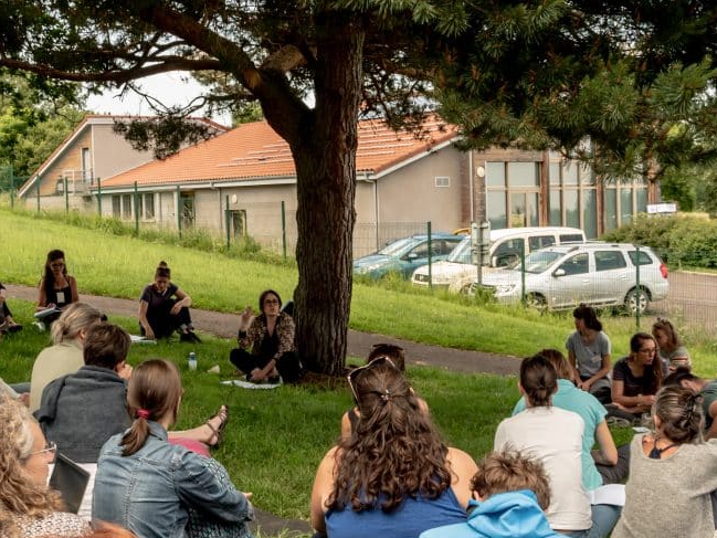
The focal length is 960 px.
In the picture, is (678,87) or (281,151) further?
(281,151)

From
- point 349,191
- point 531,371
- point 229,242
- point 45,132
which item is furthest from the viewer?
point 45,132

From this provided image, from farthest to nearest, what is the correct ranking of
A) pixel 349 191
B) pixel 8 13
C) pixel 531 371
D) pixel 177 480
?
pixel 349 191, pixel 8 13, pixel 531 371, pixel 177 480

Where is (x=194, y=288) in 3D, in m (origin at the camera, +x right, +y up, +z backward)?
(-3.42, -0.41, -20.06)

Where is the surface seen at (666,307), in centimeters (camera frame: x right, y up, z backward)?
(633, -79, -1996)

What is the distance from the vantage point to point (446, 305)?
20.1 metres

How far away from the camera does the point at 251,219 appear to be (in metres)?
32.1

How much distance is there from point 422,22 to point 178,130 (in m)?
7.44

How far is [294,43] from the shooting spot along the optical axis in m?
9.95

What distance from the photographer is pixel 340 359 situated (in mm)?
11213

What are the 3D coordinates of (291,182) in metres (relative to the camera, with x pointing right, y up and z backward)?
(-2.13, 2.71, -30.18)

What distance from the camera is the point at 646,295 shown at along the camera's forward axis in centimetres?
2014

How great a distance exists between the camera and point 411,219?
1191 inches

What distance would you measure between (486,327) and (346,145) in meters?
7.64

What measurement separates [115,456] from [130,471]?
15 cm

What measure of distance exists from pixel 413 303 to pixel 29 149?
43573 mm

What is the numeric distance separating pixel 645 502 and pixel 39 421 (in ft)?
11.3

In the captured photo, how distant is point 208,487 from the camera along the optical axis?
4.27 metres

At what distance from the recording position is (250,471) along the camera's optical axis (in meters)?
7.18

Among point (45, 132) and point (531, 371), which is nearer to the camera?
point (531, 371)

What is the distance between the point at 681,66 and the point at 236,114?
8.44 m

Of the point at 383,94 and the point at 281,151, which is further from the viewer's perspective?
the point at 281,151

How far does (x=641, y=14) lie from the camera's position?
803 cm
